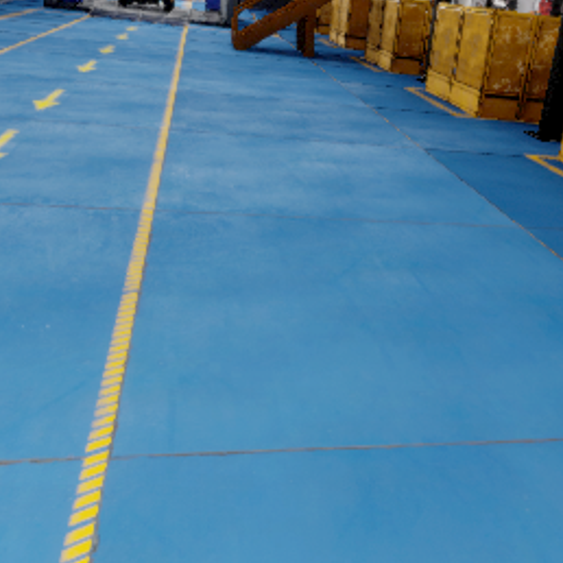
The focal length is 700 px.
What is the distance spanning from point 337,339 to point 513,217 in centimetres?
415

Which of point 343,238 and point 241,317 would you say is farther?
point 343,238

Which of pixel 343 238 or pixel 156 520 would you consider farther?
pixel 343 238

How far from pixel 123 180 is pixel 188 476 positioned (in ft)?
17.4

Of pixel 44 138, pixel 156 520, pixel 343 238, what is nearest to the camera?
pixel 156 520

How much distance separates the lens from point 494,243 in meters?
7.07

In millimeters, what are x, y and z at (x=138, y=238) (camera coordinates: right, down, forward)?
(-1210, -368, 6429)

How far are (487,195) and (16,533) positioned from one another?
7292mm

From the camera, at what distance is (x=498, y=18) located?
14482mm

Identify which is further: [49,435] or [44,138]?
[44,138]

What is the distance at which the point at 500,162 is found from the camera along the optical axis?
10.9 m

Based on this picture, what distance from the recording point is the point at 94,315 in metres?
4.99

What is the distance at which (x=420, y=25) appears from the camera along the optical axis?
2202cm

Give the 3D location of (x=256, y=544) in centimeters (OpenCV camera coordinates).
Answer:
(-9, 114, 303)

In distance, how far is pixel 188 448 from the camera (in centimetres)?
364

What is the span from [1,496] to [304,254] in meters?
3.62

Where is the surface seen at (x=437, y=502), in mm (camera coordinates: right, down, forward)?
(773, 1081, 3304)

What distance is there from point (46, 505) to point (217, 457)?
31.2 inches

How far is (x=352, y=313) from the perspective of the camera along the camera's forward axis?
17.3 feet

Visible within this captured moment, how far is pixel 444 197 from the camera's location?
8.60 m

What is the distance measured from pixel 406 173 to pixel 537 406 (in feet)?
19.5

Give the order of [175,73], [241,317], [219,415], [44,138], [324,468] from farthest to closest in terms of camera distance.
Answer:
[175,73]
[44,138]
[241,317]
[219,415]
[324,468]

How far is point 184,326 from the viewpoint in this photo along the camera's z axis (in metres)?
4.91
